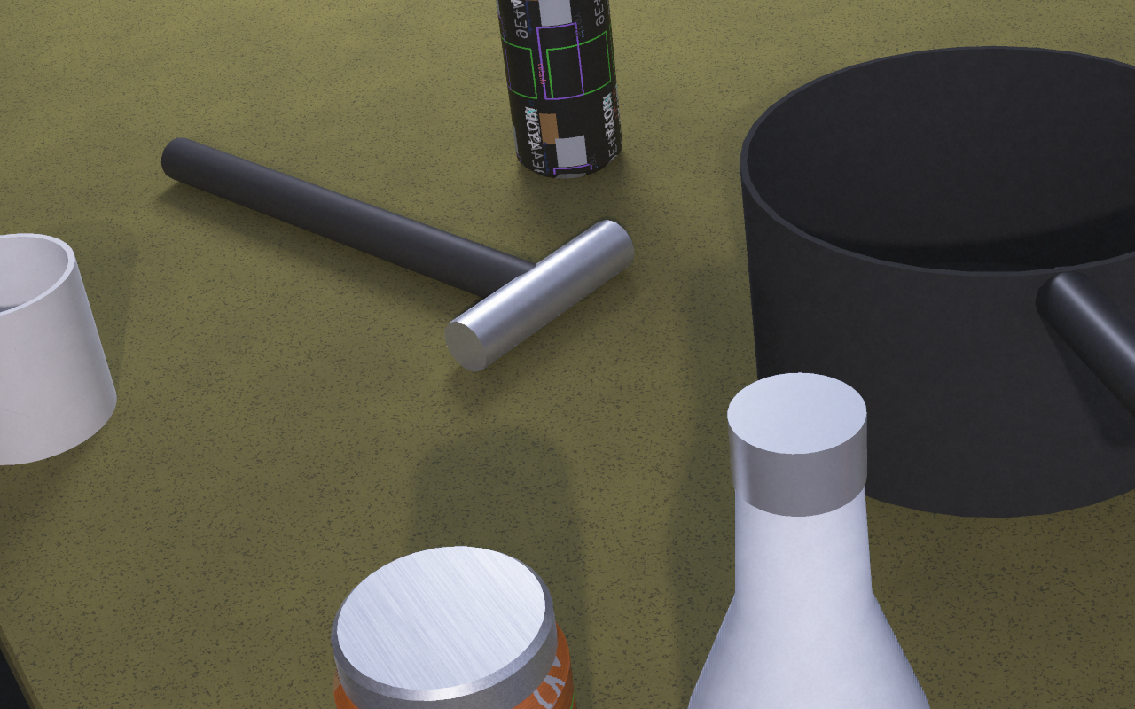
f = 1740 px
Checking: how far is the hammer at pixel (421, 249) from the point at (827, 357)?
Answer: 26.6 centimeters
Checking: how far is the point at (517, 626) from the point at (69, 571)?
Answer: 33.0 centimeters
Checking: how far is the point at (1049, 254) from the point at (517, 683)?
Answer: 47.0 centimeters
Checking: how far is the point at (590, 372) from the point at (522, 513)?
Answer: 10.5 centimeters
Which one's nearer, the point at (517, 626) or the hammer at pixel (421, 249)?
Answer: the point at (517, 626)
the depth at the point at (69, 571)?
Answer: 72.8 centimeters
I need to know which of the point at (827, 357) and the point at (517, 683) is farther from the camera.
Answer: the point at (827, 357)
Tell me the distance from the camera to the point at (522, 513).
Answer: 72.9 centimeters
